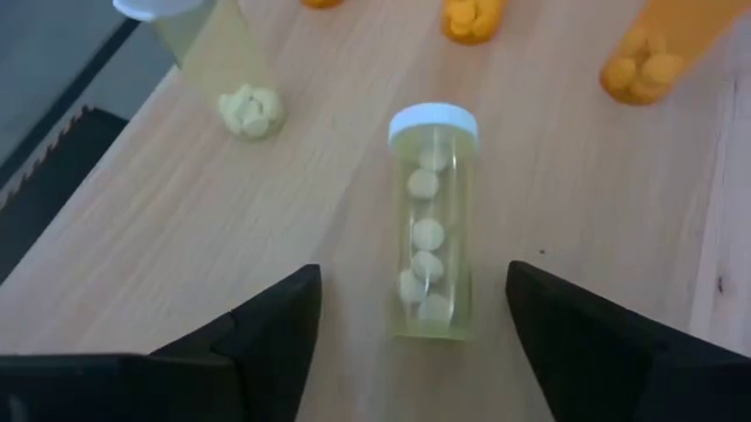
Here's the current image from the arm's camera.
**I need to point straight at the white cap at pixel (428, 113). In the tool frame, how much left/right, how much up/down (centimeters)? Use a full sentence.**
The in-plane displacement from the gripper axis to the white cap at pixel (428, 113) amounts to 0.4 centimeters right and 4.6 centimeters up.

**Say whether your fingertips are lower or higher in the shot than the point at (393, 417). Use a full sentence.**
In the shot, the fingertips appear higher than the point at (393, 417).

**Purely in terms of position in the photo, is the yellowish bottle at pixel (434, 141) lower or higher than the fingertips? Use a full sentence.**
In the photo, the yellowish bottle at pixel (434, 141) appears higher than the fingertips.

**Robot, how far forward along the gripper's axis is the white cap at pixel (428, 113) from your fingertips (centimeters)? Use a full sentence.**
Ignoring sideways offset, the white cap at pixel (428, 113) is ahead of the fingertips along the tool axis by 1.3 centimeters.

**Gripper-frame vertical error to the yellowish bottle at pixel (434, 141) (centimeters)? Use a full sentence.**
The TCP, moving up or down in the end effector's frame to center on the yellowish bottle at pixel (434, 141), needs to go 3.8 centimeters up.

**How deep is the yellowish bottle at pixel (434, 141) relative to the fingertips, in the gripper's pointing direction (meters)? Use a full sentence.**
The remaining forward travel before the fingers are even with the yellowish bottle at pixel (434, 141) is 0.016 meters.

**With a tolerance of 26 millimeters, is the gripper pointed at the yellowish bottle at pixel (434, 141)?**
no

